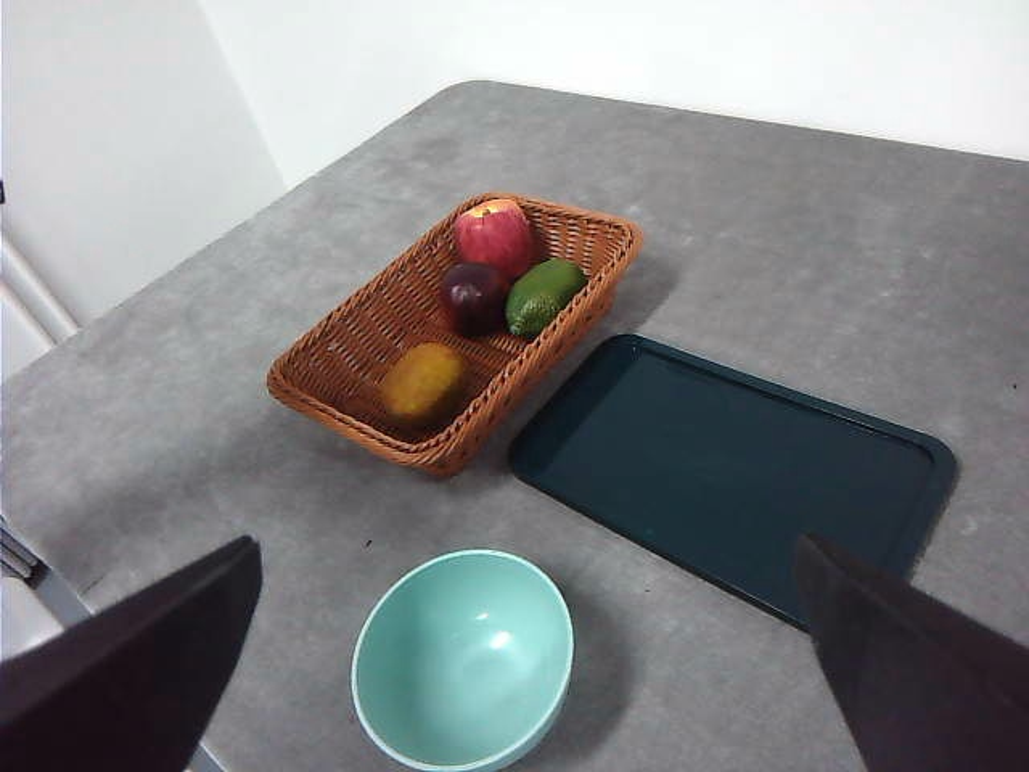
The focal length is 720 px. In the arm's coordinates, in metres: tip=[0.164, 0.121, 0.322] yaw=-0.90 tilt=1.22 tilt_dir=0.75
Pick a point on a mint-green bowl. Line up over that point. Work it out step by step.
Mint-green bowl: pixel (463, 657)
Going straight down, the gripper lands: below the picture
Gap right in the picture ≈ -0.105 m
Gap up in the picture ≈ 0.142 m
Picture right, in the arm's axes = (cos(yaw), sin(yaw)) = (cos(-0.90), sin(-0.90)) = (0.622, -0.783)
Picture up, in the arm's axes = (-sin(yaw), cos(yaw)) = (0.783, 0.622)
Move = gap right × picture right + gap up × picture up = -0.105 × (0.622, -0.783) + 0.142 × (0.783, 0.622) = (0.046, 0.171) m
Goal = tip + move = (0.164, 0.121) + (0.046, 0.171) = (0.210, 0.292) m
Distance to move = √(0.046² + 0.171²) = 0.177 m
Lined up already (within 0.02 m)? 0.177 ≥ 0.02, so no
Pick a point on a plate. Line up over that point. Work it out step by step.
Plate: pixel (733, 467)
Going straight down, the gripper lands: below the picture
Gap right in the picture ≈ 0.078 m
Gap up in the picture ≈ 0.257 m
Picture right, in the arm's axes = (cos(yaw), sin(yaw)) = (cos(-0.90), sin(-0.90)) = (0.622, -0.783)
Picture up, in the arm's axes = (-sin(yaw), cos(yaw)) = (0.783, 0.622)
Move = gap right × picture right + gap up × picture up = 0.078 × (0.622, -0.783) + 0.257 × (0.783, 0.622) = (0.250, 0.099) m
Goal = tip + move = (0.164, 0.121) + (0.250, 0.099) = (0.414, 0.220) m
Distance to move = √(0.250² + 0.099²) = 0.269 m
Lined up already (within 0.02 m)? 0.269 ≥ 0.02, so no
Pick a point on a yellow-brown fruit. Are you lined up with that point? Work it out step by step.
Yellow-brown fruit: pixel (423, 380)
Going straight down, the gripper lands: below the picture
Gap right in the picture ≈ -0.129 m
Gap up in the picture ≈ 0.326 m
Picture right, in the arm's axes = (cos(yaw), sin(yaw)) = (cos(-0.90), sin(-0.90)) = (0.622, -0.783)
Picture up, in the arm's axes = (-sin(yaw), cos(yaw)) = (0.783, 0.622)
Move = gap right × picture right + gap up × picture up = -0.129 × (0.622, -0.783) + 0.326 × (0.783, 0.622) = (0.175, 0.304) m
Goal = tip + move = (0.164, 0.121) + (0.175, 0.304) = (0.339, 0.425) m
Distance to move = √(0.175² + 0.304²) = 0.351 m
Lined up (within 0.02 m)? 0.351 ≥ 0.02, so no
